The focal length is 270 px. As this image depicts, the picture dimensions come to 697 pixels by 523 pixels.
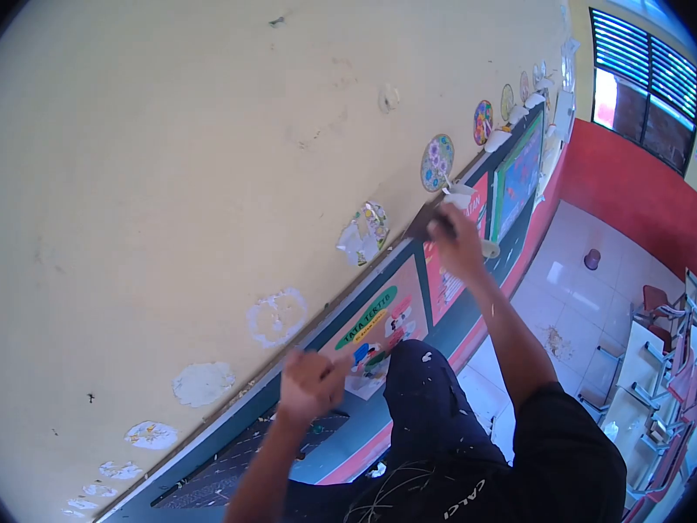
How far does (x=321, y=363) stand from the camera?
336mm

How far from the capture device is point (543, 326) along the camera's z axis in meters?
2.104

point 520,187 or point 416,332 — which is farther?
point 520,187

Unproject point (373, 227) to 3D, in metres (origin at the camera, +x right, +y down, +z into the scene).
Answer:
(0.041, -0.055, 0.430)

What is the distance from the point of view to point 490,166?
2.024ft

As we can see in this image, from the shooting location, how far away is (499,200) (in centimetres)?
74.1

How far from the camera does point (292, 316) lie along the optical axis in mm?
401

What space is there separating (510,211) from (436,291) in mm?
479

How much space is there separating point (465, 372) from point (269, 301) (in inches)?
93.66

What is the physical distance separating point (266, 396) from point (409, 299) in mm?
382

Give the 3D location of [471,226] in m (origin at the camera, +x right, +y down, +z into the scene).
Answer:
(0.180, -0.051, 0.360)

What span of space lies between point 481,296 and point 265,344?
0.334m

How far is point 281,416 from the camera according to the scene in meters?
0.336

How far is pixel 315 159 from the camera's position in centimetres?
30.2

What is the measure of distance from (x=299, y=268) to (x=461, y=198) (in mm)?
341

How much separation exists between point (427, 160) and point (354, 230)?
194 mm

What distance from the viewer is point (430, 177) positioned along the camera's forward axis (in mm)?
471

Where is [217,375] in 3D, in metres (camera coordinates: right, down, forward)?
(-0.207, 0.181, 0.360)

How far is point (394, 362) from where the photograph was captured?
66.4cm
